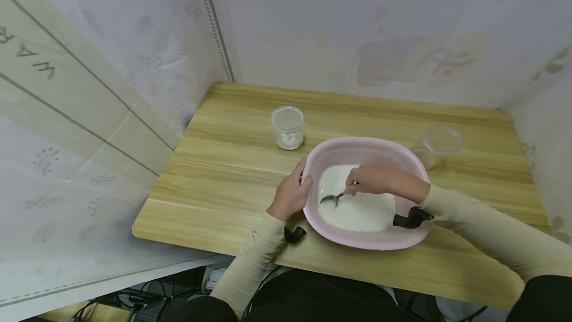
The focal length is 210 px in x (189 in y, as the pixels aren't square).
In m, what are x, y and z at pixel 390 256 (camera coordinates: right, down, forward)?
(0.221, 0.238, 0.468)

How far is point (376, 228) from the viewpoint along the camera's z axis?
49.9 centimetres

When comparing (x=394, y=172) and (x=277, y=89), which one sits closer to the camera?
(x=394, y=172)

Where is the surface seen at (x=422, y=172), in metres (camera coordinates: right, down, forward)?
(0.296, 0.030, 0.474)

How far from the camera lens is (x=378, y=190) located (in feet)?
1.32

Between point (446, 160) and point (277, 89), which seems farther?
point (277, 89)

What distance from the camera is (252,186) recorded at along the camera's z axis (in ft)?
1.85

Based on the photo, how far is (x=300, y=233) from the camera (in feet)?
1.54

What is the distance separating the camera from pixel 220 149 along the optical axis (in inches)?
24.56

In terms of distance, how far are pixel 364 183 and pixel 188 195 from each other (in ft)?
1.46

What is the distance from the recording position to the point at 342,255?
47.6 cm

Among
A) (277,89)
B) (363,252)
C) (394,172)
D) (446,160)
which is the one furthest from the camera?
(277,89)

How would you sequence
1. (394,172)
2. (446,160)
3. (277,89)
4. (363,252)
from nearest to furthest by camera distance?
(394,172)
(363,252)
(446,160)
(277,89)

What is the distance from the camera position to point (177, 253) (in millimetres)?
602

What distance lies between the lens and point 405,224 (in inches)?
16.00

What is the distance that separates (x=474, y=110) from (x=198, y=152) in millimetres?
842

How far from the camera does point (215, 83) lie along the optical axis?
769 mm

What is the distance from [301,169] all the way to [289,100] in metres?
0.33

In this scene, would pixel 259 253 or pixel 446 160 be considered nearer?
pixel 259 253

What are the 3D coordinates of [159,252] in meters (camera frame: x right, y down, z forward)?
(-0.373, 0.285, 0.587)

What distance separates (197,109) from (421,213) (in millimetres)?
708

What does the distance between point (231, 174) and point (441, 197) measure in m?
0.48

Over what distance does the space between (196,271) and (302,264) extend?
771 mm
